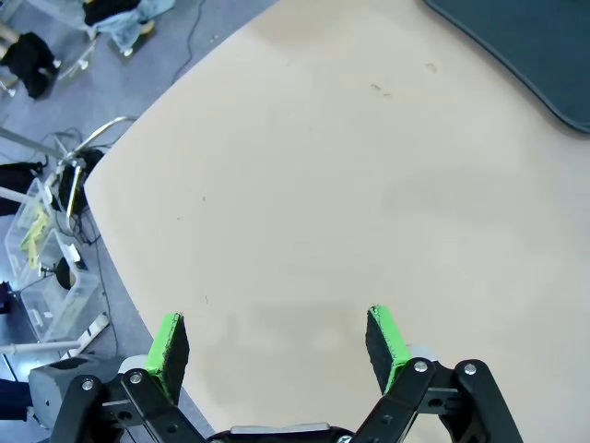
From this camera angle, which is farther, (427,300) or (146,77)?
(146,77)

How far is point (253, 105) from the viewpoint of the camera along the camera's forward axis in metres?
0.314

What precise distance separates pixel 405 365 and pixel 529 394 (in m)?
0.217

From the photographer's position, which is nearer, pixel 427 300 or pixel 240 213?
pixel 427 300

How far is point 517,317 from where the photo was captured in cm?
21.9

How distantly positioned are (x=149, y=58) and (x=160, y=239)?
1.712 m

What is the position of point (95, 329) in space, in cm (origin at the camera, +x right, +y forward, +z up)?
(-96.9, 144.4, -50.5)

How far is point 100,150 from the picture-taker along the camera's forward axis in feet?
5.262

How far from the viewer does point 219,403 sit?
286 mm

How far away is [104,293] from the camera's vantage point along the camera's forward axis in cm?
149.1

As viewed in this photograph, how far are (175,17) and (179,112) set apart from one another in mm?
1738

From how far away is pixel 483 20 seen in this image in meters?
0.249

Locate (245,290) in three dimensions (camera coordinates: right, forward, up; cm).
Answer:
(-3.7, 29.2, -5.5)

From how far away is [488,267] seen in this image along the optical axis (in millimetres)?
233

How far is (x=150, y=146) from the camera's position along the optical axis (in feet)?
1.138

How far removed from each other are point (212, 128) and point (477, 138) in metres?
0.252

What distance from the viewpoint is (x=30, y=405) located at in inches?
43.30

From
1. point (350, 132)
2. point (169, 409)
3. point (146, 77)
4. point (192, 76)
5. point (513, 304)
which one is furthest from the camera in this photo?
point (146, 77)

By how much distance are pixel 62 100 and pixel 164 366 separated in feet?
8.168

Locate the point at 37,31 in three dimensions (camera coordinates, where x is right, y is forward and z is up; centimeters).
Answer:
(-255.6, 227.4, 200.7)

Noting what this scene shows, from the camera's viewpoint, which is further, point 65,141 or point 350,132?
point 65,141

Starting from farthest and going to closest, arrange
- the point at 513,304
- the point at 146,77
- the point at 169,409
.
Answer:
the point at 146,77, the point at 513,304, the point at 169,409

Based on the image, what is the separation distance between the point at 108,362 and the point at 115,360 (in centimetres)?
4.2
